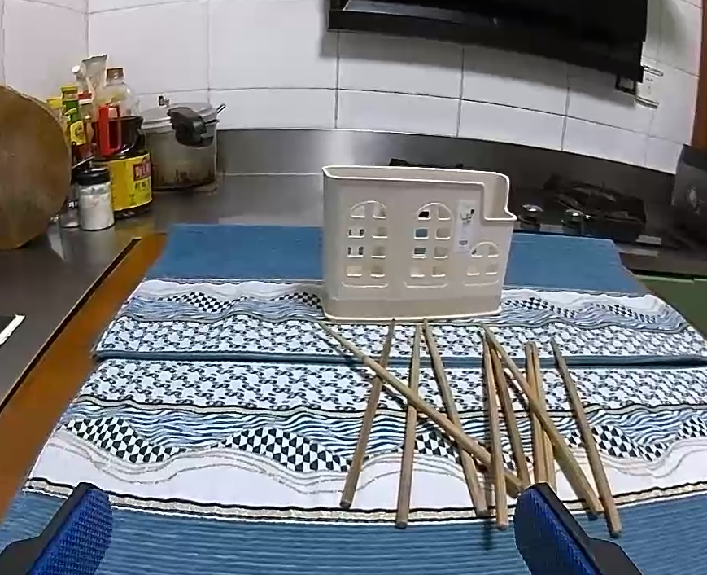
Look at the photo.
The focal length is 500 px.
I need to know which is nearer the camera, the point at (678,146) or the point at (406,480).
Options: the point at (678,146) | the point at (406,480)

the point at (406,480)

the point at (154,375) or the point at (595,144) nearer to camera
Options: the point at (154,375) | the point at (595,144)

the point at (154,375)

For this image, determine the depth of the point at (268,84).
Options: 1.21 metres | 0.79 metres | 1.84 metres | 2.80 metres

1.21 metres

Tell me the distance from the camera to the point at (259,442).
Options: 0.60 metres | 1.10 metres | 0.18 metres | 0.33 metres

0.33 metres

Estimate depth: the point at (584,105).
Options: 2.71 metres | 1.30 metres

1.30 metres

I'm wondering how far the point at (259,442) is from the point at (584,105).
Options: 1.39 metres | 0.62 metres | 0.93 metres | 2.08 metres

1.39 metres

